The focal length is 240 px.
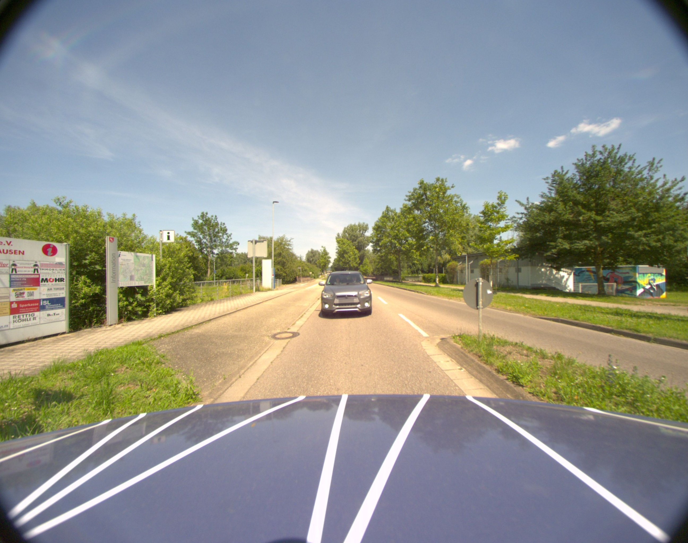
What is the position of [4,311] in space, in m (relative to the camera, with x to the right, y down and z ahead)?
(-6.51, 0.71, 4.62)

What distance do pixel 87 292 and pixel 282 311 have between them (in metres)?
6.00

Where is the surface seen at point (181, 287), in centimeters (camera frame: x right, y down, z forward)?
(-668, 52, 985)

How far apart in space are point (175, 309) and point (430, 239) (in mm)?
22492

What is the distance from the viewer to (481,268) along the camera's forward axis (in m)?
31.8

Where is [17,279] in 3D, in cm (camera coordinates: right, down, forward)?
(-651, 11, 479)

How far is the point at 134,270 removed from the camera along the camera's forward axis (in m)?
7.27

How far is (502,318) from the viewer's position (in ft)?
29.0

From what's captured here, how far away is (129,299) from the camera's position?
7.44m

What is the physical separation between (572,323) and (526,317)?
1.48 metres

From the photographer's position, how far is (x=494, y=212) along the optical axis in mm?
17006

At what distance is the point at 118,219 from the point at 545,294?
27621 mm

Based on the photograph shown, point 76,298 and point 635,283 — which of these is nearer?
point 76,298

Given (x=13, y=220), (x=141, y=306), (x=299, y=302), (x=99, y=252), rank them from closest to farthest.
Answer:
(x=13, y=220), (x=99, y=252), (x=141, y=306), (x=299, y=302)

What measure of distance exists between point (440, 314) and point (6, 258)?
1117 centimetres

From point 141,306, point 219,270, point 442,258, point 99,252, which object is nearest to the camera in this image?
point 99,252

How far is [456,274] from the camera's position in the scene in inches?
1411

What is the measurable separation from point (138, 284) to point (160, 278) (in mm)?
880

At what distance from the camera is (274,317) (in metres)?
9.25

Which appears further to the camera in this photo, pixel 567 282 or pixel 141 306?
pixel 567 282

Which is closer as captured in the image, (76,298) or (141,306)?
(76,298)

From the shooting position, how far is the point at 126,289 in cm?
700

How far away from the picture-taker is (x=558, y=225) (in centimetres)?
1867
